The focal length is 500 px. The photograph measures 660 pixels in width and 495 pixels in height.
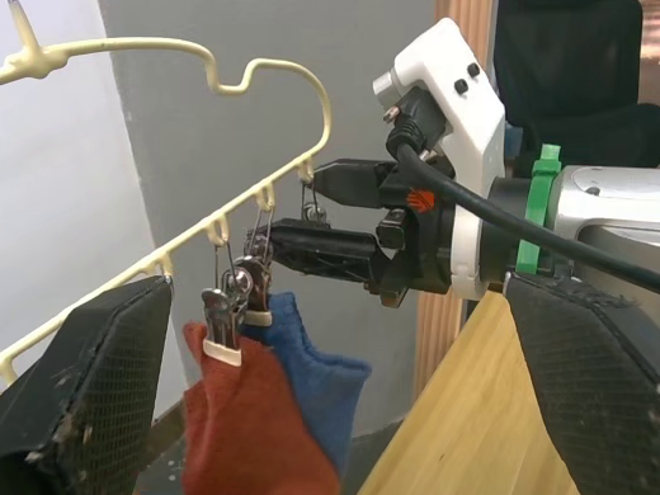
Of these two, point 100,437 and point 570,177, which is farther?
point 570,177

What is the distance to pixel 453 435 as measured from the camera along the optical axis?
41.4 cm

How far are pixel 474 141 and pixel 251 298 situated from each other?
0.357ft

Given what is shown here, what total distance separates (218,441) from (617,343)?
7.89 inches

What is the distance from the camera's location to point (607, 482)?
7.4 cm

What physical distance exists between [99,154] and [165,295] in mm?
906

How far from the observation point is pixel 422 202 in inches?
8.07

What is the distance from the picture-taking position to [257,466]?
0.245 m

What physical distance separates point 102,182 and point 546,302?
3.126 feet

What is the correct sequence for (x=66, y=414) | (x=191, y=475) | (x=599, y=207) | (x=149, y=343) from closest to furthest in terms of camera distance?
(x=66, y=414) < (x=149, y=343) < (x=599, y=207) < (x=191, y=475)

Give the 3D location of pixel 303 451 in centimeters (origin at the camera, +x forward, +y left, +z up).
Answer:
(25.1, 1.3, -10.3)

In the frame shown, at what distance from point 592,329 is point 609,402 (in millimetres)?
11

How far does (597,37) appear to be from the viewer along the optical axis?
39.11 inches

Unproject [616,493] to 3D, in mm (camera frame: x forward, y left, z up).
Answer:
(72, -40, -35)

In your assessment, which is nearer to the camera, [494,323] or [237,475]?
[237,475]

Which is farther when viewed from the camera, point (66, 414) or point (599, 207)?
point (599, 207)

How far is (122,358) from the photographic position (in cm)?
7.5

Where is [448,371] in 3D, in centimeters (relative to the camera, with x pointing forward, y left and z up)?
(48.4, -11.3, -11.9)

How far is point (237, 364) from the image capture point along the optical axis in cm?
21.4

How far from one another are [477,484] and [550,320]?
33.4 cm

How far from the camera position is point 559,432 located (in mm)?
87

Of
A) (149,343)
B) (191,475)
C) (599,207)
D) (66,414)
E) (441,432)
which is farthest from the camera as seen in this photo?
(441,432)

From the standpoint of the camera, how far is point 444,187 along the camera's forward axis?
0.143m
